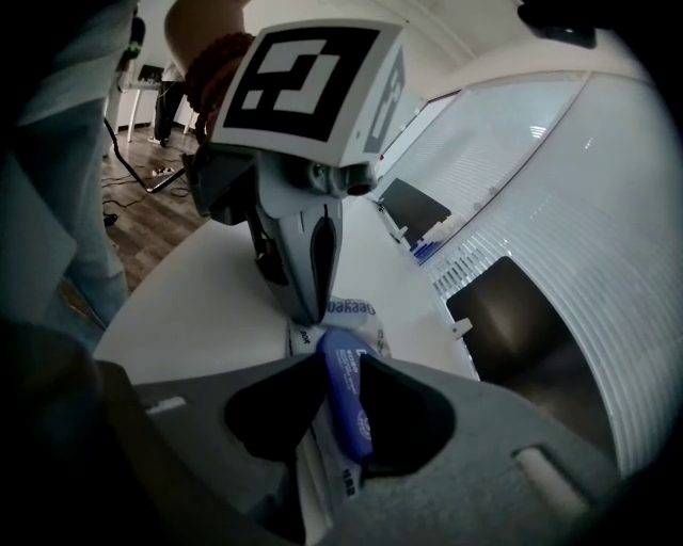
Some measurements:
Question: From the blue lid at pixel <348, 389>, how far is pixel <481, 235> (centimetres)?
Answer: Roughly 62.5 cm.

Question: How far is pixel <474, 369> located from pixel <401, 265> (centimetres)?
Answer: Roughly 34.6 cm.

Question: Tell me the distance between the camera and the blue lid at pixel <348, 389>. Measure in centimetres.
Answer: Roughly 9.9 cm.

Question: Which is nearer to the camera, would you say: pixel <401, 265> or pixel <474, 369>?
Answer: Pixel <474, 369>.

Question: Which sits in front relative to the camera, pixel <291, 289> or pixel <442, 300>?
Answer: Pixel <291, 289>.

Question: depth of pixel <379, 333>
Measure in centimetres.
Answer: Roughly 16.7 cm.

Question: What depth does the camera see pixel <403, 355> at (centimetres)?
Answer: Roughly 20.5 cm.

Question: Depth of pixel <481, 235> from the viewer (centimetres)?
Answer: Roughly 44.9 cm.

